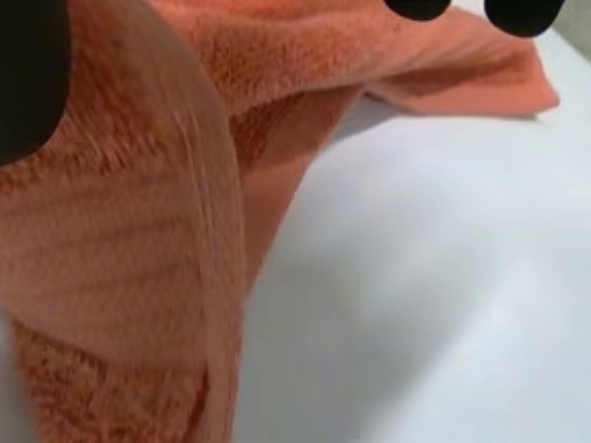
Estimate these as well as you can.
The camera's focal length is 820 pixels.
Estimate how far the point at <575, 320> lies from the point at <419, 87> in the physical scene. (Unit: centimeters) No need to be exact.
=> 12 cm
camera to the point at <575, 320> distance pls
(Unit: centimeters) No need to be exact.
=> 30 cm
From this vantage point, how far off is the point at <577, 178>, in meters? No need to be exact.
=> 0.39 m
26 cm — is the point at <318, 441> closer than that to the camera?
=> Yes
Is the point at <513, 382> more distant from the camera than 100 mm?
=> Yes
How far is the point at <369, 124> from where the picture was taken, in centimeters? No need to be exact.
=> 32 cm
